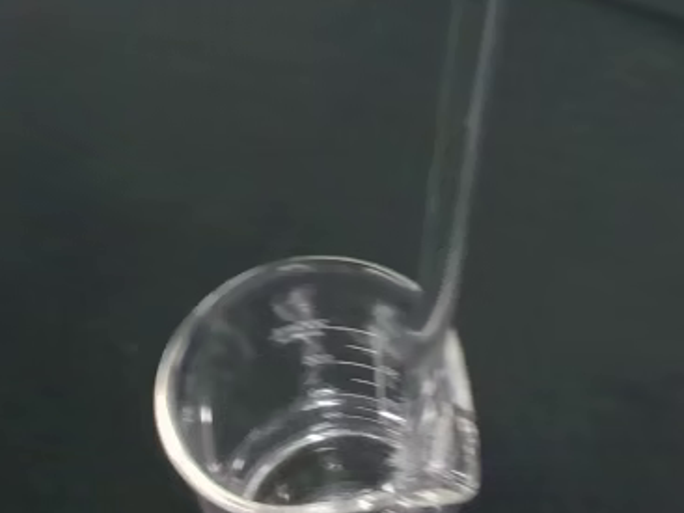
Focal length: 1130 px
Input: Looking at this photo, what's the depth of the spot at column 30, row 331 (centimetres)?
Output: 38.4 centimeters
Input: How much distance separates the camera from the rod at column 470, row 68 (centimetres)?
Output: 44.1 centimeters
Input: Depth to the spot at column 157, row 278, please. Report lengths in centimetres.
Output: 39.3 centimeters
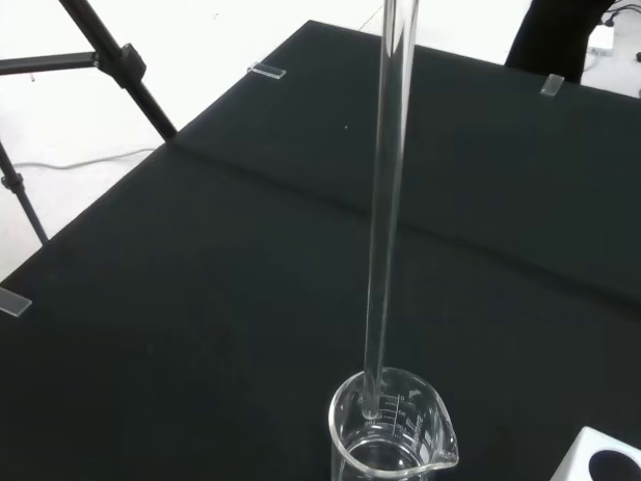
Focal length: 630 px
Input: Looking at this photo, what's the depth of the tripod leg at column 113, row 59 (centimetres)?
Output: 67.4 centimeters
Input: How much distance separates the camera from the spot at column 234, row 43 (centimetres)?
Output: 218.0 centimeters
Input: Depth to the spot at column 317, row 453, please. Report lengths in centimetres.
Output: 44.2 centimeters
